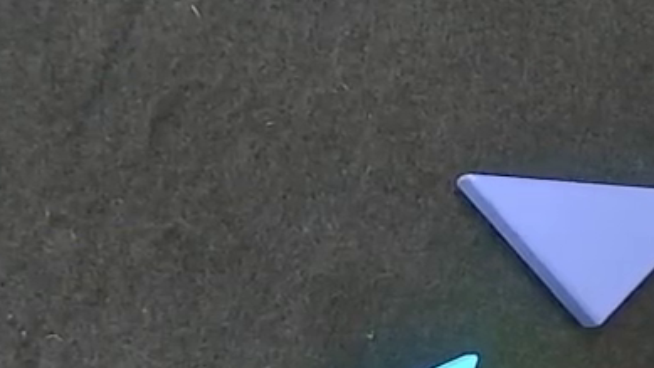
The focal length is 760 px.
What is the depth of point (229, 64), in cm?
17.5
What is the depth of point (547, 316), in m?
0.183
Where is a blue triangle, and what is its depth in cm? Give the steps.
Pixel: (590, 239)
Opposite edges: (578, 319), (589, 183)
Span in pixels = √((589 - 578)² + (319 - 183)²) = 136 px
Physical span ≈ 3.2 cm
Distance = focal length · physical span / span in pixels = 760 · 3.2 / 136 = 17.9 cm
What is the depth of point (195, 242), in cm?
17.1
